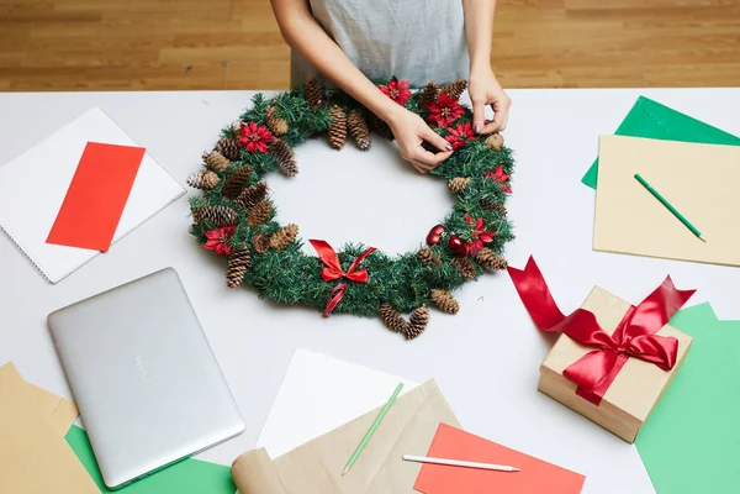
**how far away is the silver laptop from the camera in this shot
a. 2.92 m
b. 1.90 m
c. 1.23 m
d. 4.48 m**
b

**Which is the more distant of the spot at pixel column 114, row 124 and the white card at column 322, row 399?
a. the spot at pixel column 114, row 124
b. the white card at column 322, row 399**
a

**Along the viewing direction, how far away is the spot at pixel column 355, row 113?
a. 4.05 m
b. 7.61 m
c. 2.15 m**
c

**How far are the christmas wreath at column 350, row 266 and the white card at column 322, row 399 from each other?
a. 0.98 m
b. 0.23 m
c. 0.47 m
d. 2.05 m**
b

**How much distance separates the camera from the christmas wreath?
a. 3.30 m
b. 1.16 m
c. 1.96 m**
c

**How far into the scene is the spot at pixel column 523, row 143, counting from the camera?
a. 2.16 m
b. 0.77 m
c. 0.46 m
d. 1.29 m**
a

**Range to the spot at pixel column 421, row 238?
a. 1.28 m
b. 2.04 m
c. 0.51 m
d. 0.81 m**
b

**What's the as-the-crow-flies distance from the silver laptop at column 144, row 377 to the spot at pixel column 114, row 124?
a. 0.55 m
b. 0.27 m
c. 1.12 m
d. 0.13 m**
a

